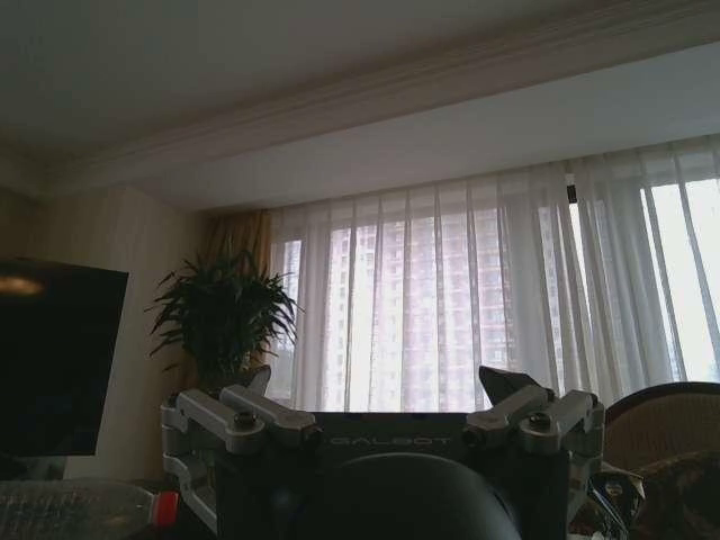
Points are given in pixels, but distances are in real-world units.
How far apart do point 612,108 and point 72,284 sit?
106.13 inches

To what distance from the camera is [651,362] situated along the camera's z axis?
2063 mm

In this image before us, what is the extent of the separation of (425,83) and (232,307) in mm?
1363

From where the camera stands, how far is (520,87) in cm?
177.7

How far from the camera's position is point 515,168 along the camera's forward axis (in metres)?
2.591

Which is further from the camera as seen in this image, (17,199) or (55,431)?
(17,199)

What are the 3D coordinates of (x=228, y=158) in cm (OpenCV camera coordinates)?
(-67.7, -61.6, 236.1)

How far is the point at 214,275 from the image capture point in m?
2.194

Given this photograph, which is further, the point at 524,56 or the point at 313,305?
the point at 313,305

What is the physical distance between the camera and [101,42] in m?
1.909

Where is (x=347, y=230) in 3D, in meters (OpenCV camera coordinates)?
(-0.053, -0.283, 2.936)

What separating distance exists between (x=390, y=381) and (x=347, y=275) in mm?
735

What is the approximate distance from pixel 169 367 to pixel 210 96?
1652 mm

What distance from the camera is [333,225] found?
2987mm

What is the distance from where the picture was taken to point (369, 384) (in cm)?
255.3

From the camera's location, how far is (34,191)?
9.459ft

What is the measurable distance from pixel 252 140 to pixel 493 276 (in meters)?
1.500

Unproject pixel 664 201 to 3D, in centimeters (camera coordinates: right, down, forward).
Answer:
(159.6, -36.5, 225.3)

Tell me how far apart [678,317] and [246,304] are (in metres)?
2.068

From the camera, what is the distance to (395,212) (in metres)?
2.823

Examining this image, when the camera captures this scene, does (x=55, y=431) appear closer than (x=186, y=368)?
Yes
